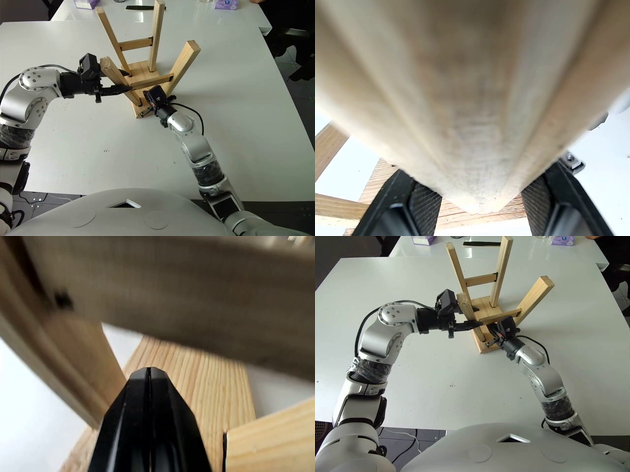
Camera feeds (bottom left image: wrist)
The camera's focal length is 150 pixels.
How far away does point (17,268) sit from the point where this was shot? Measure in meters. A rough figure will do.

0.06

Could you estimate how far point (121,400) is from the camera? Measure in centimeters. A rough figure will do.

7

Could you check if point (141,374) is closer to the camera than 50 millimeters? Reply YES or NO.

NO

